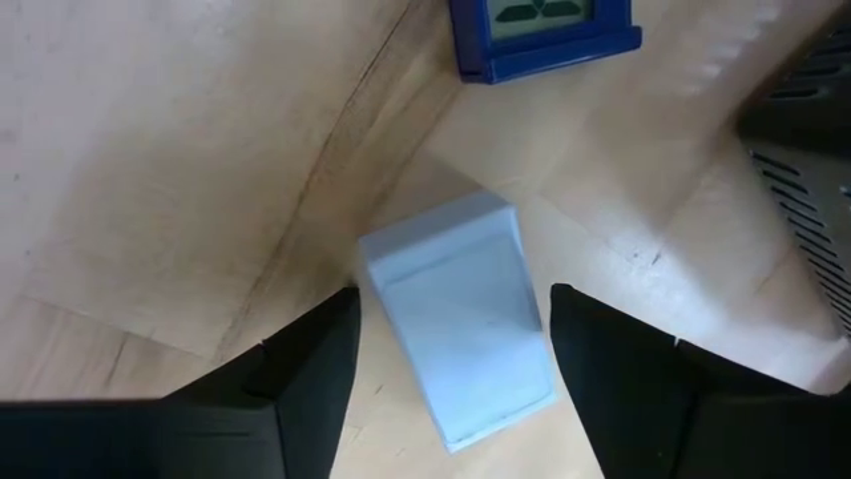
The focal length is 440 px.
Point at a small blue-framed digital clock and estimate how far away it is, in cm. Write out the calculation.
Position in the image: (521, 37)
Edge pixels: (455, 41), (640, 41)
Size in the image = 640 - 455 = 185 px
True size ~ 3.6 cm
Distance from the camera = focal length * true size / size in the image = 440 * 3.6 / 185 = 8.6 cm
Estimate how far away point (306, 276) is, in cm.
10.3
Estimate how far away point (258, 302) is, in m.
0.102
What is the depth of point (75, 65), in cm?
7.7
